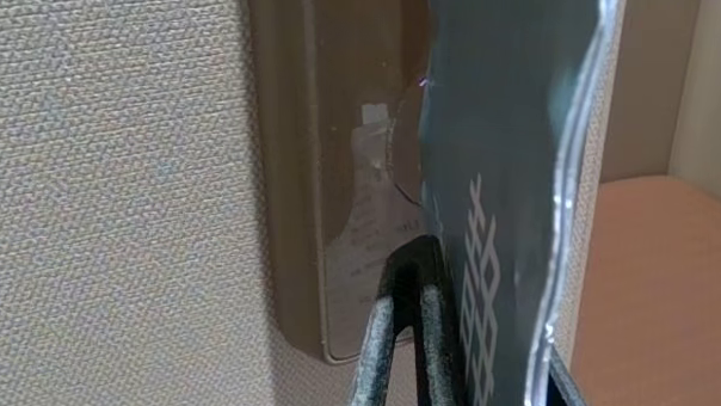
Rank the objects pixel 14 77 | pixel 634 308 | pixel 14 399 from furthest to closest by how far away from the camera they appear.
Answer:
pixel 634 308, pixel 14 399, pixel 14 77

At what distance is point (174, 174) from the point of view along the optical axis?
0.549ft

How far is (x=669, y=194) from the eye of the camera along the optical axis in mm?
1000

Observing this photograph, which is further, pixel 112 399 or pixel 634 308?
pixel 634 308

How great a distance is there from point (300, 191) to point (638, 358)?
599mm

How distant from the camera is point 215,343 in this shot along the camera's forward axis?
0.621 feet

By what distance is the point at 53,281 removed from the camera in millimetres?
166

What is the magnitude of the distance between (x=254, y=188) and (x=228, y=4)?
0.130ft

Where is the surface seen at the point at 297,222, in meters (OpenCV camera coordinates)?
(-0.014, 0.005, 0.172)

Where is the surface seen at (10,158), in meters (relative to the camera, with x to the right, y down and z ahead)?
(-0.067, -0.008, 0.152)

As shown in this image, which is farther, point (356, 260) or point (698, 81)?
point (698, 81)

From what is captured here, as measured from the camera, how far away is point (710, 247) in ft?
2.852

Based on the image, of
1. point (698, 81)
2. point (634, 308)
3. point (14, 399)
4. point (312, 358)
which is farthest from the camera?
point (698, 81)

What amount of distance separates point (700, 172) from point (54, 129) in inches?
39.35

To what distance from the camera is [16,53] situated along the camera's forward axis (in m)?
0.146

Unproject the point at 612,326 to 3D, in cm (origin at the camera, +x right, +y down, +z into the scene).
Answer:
(24.1, 11.8, 73.0)

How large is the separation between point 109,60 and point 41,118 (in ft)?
0.056

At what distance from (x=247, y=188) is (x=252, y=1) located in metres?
0.040

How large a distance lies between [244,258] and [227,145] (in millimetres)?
28

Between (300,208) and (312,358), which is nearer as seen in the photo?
(300,208)

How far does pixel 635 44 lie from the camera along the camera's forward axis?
37.95 inches

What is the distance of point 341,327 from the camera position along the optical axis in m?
0.182

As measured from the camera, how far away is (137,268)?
0.173 meters
